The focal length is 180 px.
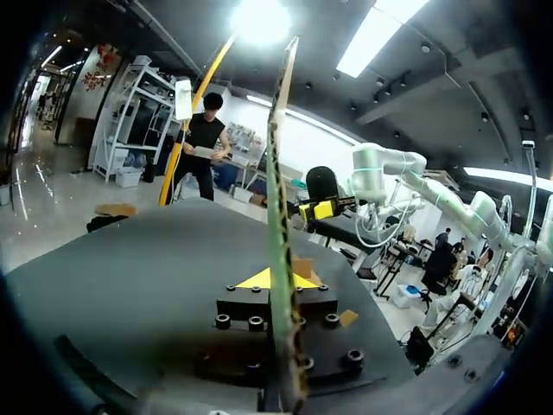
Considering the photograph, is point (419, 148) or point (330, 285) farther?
point (419, 148)

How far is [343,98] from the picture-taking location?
380.1 centimetres

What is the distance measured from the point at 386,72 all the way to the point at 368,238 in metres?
2.85

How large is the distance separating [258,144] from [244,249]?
14.999 feet

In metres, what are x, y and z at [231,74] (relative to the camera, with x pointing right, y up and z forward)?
(-1.306, 3.574, 4.060)

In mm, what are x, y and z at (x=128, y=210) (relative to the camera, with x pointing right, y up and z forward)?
(-1598, -81, 1467)

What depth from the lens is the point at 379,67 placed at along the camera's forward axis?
2091 millimetres

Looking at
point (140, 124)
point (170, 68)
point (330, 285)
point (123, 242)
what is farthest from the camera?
point (170, 68)

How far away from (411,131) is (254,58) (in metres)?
4.18

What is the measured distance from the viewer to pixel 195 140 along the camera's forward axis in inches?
57.88

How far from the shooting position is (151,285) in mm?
208

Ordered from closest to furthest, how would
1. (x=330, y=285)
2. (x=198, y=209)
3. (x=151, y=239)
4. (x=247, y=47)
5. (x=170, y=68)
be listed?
(x=151, y=239), (x=330, y=285), (x=198, y=209), (x=247, y=47), (x=170, y=68)

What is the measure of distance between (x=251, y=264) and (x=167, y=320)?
0.25 m

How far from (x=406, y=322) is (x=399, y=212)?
59.58 inches

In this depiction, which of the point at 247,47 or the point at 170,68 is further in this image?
the point at 170,68

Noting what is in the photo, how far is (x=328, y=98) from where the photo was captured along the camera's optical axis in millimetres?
4081

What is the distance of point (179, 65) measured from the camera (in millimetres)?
3042

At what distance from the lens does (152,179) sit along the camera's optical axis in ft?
8.82

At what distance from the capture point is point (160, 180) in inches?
119.21

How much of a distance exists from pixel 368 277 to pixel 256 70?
15.738ft

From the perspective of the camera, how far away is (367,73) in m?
2.39

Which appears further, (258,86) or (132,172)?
(258,86)

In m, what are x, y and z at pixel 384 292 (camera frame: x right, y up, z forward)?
(1.411, -1.194, 1.918)
